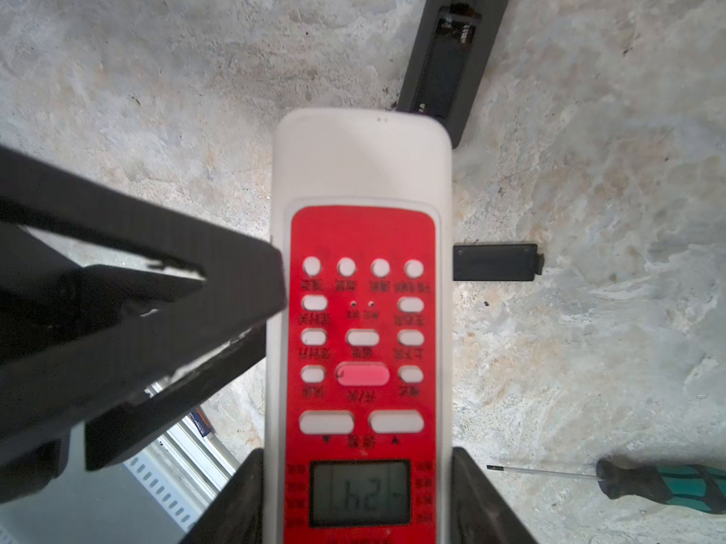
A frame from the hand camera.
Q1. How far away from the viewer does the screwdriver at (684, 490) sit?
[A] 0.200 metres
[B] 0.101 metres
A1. A

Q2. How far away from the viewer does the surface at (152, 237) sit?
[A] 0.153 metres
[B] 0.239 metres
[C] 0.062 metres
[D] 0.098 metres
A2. C

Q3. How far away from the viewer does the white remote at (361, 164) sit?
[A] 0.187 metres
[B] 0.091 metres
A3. B

